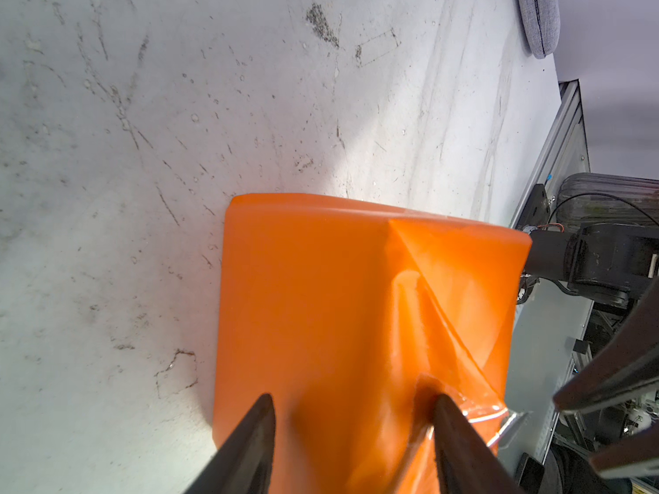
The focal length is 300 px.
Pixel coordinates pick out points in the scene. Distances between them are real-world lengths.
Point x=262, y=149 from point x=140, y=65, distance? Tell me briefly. Estimated: 0.064 m.
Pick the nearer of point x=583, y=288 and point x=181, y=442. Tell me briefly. I'd say point x=181, y=442.
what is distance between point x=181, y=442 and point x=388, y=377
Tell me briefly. 0.159 m or so.
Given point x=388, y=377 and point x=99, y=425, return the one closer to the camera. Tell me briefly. I'd say point x=388, y=377.
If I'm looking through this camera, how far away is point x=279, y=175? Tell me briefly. Approximately 0.190 m.
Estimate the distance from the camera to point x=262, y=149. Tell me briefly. Looks like 0.182 m.
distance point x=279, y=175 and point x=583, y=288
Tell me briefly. Just about 0.373 m.
